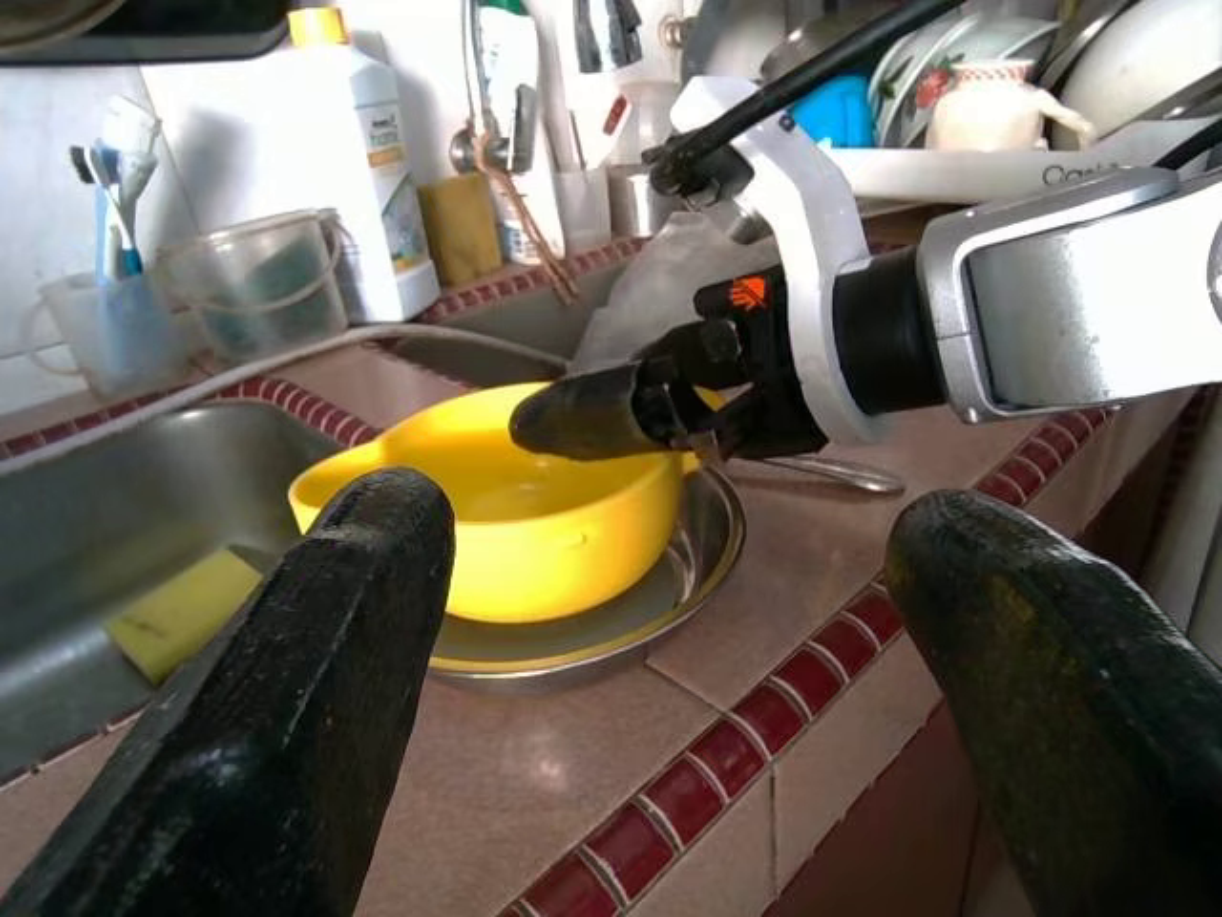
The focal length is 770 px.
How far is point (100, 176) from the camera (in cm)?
47.2
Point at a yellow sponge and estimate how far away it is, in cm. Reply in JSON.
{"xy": [167, 625], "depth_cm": 51.5}
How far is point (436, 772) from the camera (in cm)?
21.9
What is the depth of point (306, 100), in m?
0.557
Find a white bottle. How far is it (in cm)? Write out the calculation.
Position in the image: (354, 148)
Opposite edges: (312, 173), (406, 153)
Span in the image = √((406 - 312)² + (173 - 153)²) = 96 px
Real span ≈ 7.2 cm
Distance from the camera = focal length · real span / span in the image = 770 · 7.2 / 96 = 57.8 cm
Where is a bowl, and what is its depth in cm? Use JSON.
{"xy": [554, 533], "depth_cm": 22.2}
